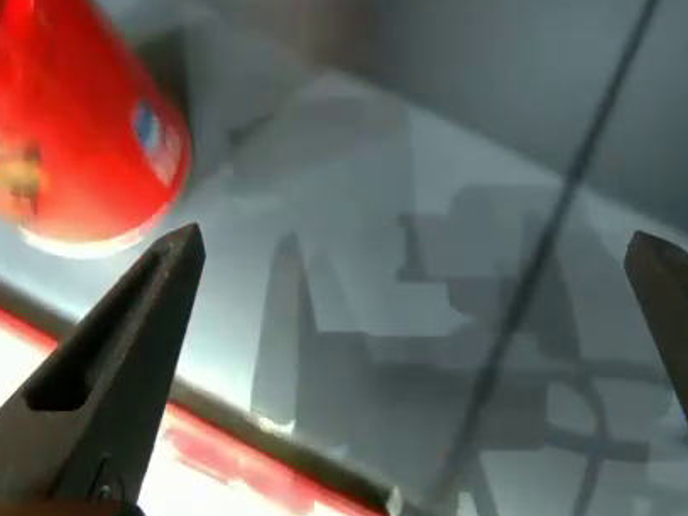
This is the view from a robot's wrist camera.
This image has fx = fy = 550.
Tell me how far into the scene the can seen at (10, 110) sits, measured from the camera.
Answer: 12.2 centimeters
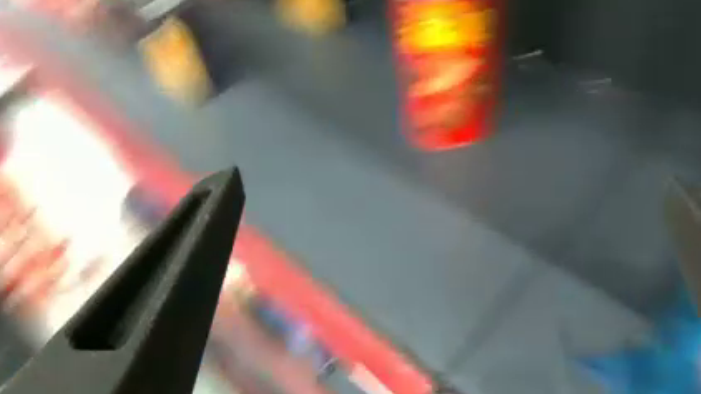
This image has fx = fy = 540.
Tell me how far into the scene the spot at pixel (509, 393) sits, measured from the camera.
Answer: 34.2 centimeters
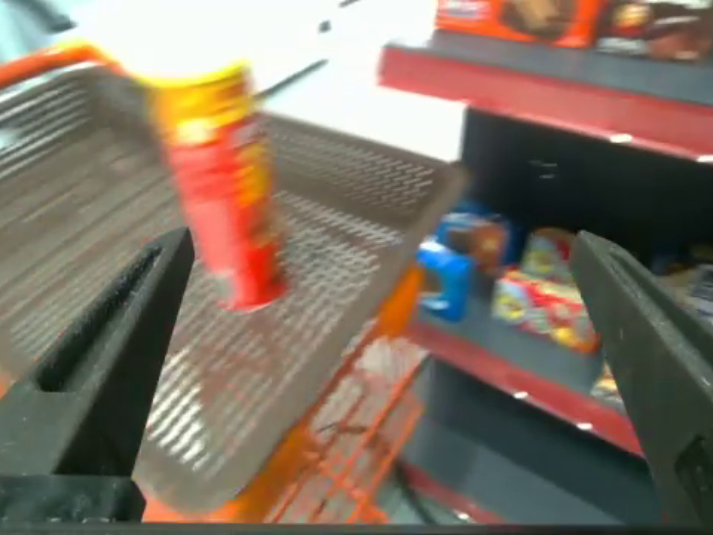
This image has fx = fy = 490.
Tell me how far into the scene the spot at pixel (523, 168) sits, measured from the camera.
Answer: 71.7 centimeters
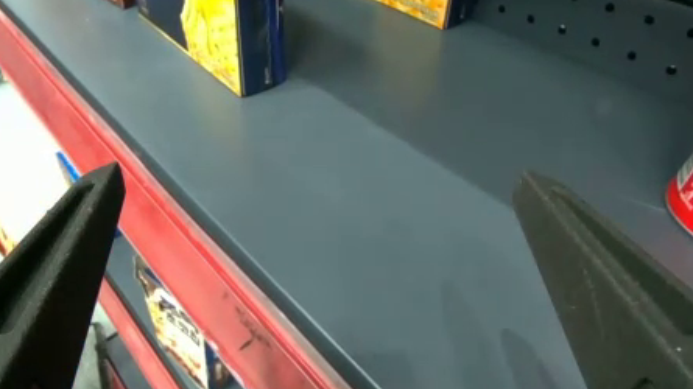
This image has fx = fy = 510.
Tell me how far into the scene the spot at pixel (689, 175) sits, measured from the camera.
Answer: 28.6 centimeters
